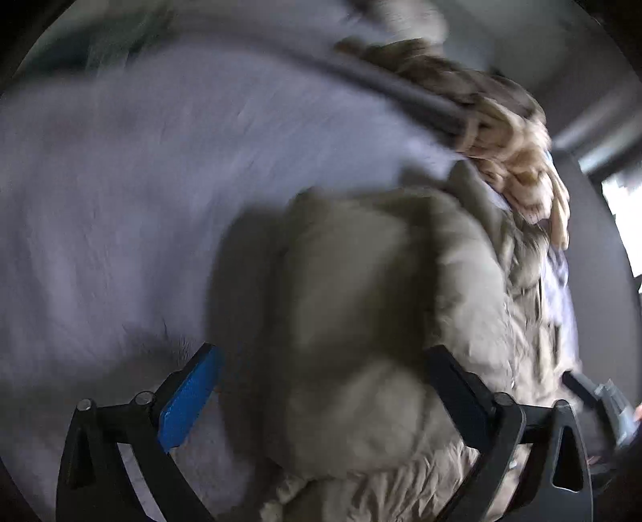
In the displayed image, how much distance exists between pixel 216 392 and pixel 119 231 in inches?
5.01

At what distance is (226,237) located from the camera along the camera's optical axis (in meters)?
0.17

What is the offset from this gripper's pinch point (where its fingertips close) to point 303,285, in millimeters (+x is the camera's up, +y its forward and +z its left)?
(27, 16, 10)

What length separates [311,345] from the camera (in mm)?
131

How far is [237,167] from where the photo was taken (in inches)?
7.46

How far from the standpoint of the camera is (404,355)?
125 millimetres

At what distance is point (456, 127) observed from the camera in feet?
1.27

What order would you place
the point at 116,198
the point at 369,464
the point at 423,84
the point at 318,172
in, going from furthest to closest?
the point at 423,84 > the point at 318,172 > the point at 116,198 > the point at 369,464

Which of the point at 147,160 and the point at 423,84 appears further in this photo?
the point at 423,84

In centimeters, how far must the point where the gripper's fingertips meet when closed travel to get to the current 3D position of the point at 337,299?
2.5

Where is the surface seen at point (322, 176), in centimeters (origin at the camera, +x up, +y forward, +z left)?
(9.1, 22.5, -0.1)

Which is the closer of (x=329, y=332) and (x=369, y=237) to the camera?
(x=329, y=332)

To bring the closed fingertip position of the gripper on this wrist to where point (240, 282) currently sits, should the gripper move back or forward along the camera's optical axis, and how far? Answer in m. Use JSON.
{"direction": "forward", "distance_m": 0.030}

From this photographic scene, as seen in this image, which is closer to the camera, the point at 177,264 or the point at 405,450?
the point at 405,450

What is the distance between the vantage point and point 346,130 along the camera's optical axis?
278 mm

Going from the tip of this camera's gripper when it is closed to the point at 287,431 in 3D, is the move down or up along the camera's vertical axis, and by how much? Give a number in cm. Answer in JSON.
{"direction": "down", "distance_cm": 4.8}

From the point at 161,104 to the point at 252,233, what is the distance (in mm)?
194

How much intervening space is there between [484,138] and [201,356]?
0.56 m

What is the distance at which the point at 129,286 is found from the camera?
0.407 ft

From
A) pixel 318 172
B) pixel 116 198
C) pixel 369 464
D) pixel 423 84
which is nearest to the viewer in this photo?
pixel 369 464

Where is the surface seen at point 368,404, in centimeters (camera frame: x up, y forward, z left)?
(-6.7, 11.2, -2.4)

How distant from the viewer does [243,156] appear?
7.73 inches

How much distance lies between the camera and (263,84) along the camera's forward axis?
0.837 ft

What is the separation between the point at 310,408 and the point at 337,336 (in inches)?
1.65

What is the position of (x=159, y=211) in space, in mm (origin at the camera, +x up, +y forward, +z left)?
(44, 148, 116)

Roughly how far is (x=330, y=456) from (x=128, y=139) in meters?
0.28

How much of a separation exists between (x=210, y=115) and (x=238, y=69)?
139mm
